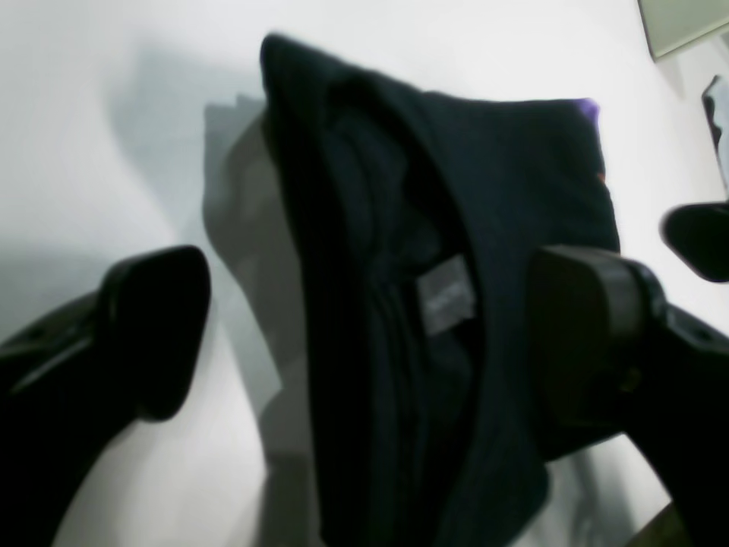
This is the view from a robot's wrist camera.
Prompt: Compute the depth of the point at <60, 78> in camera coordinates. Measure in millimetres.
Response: Somewhere near 131mm.

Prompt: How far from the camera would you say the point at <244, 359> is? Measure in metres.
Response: Depth: 0.145m.

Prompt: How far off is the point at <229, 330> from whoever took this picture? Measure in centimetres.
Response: The point at <229, 330> sits about 14.4cm away.

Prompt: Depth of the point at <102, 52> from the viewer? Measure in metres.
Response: The point at <102, 52> sits about 0.139m away.

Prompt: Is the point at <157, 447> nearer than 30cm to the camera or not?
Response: yes

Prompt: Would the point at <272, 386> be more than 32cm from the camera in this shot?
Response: no

